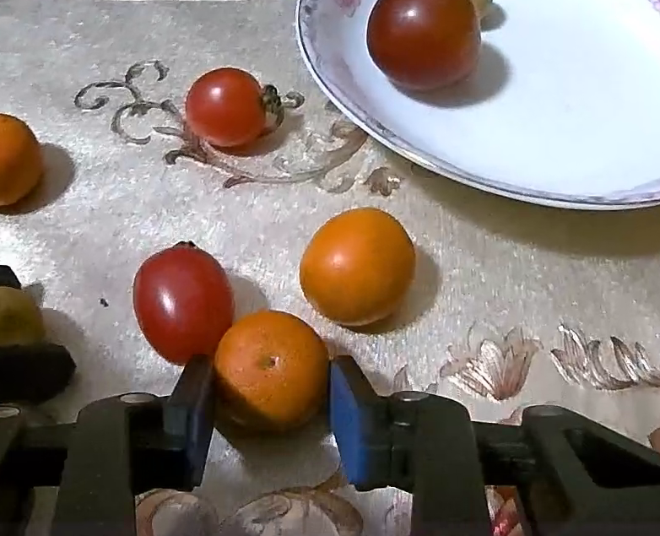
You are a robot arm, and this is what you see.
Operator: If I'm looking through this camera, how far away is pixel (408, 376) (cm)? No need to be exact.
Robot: Around 17 centimetres.
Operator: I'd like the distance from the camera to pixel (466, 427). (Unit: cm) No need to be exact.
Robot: Around 9 centimetres.
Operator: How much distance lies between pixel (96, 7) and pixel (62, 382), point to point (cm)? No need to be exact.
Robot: Around 20 centimetres.
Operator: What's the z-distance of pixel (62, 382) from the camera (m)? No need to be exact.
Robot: Around 0.16 metres.
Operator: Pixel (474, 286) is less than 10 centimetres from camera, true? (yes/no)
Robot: No.
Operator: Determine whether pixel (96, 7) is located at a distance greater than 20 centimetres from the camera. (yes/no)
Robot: Yes.
